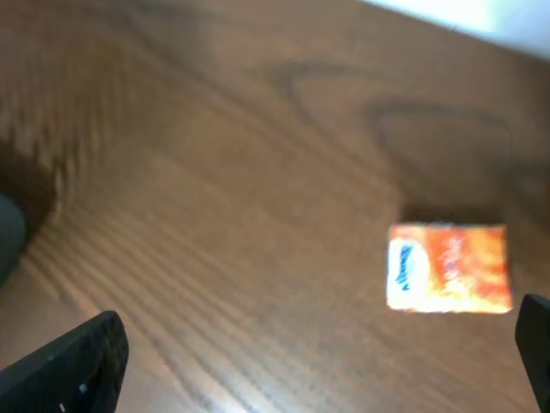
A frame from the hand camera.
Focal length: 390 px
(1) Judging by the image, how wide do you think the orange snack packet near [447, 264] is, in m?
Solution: 0.074 m
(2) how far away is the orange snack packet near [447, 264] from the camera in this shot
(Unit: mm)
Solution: 252 mm
